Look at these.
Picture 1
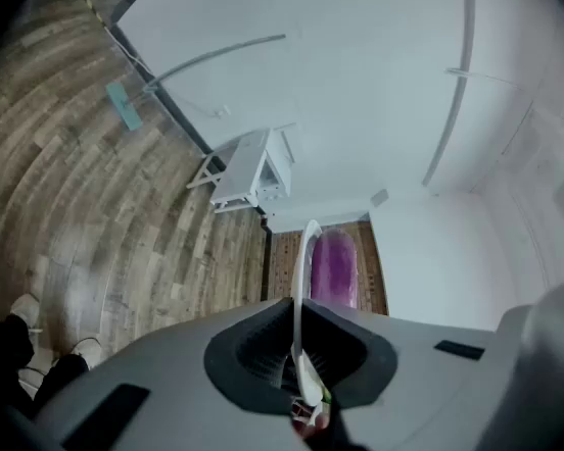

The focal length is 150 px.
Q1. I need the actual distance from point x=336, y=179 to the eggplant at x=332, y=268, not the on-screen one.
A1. Roughly 150.9 cm.

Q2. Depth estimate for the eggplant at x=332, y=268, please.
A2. Roughly 12.1 cm.

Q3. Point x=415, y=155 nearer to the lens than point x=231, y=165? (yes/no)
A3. No.

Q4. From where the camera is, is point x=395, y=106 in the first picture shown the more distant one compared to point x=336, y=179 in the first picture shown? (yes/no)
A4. No.

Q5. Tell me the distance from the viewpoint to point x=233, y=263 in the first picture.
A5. Roughly 147.7 cm.

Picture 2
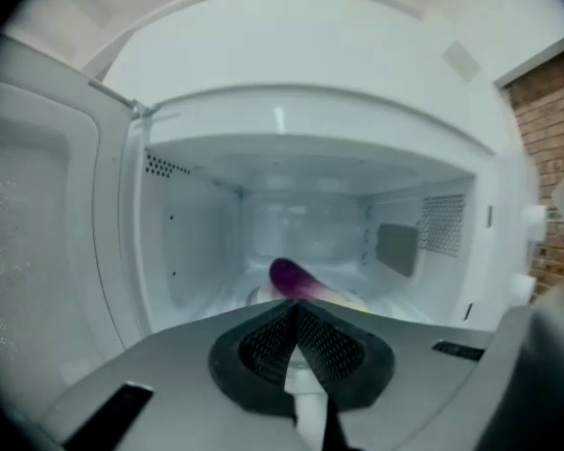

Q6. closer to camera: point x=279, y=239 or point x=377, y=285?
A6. Point x=377, y=285.

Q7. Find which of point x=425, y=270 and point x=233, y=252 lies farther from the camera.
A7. Point x=233, y=252.

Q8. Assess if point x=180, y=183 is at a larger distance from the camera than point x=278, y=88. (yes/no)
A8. Yes.

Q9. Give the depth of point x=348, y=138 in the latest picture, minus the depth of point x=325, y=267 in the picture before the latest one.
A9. -4.1 cm.

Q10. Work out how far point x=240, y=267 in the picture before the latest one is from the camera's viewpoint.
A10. Roughly 157.2 cm.

